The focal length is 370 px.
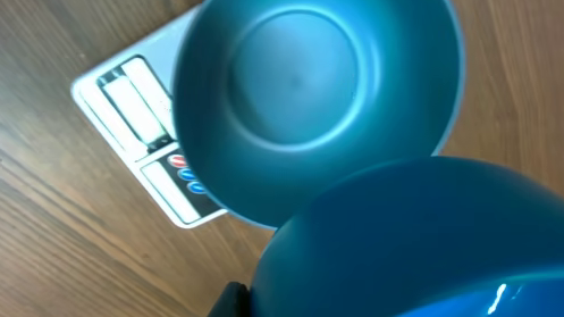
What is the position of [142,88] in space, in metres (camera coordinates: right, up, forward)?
(-0.100, 0.050, 0.259)

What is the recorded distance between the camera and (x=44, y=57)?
0.252m

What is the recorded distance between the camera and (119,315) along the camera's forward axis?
36.2cm

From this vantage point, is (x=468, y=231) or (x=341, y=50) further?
(x=341, y=50)

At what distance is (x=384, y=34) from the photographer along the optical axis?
0.249m

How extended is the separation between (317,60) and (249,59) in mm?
48

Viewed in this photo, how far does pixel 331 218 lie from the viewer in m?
0.080

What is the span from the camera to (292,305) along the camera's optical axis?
0.067 metres

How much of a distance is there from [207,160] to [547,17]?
321mm

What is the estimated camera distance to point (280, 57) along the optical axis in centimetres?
25.7

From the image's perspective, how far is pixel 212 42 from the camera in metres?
0.220

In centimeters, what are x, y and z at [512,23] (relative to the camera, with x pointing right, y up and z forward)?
(19.6, 11.5, 33.0)

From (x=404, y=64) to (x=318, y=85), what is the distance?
0.194 feet

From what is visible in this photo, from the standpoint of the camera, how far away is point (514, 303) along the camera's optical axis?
10.8 centimetres

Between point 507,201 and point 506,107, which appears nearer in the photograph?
point 507,201

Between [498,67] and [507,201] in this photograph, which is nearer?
[507,201]

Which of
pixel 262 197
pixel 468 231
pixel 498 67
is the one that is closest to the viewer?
pixel 468 231

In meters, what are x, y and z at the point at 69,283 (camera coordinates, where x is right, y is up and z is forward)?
(-0.202, -0.119, 0.333)

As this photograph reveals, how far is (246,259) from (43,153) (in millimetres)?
207

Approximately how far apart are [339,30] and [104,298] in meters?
0.325

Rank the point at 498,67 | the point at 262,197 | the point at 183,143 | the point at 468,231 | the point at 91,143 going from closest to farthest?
the point at 468,231 < the point at 183,143 < the point at 262,197 < the point at 91,143 < the point at 498,67

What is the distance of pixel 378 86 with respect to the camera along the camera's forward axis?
272 mm

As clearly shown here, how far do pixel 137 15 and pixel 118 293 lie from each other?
0.854 feet
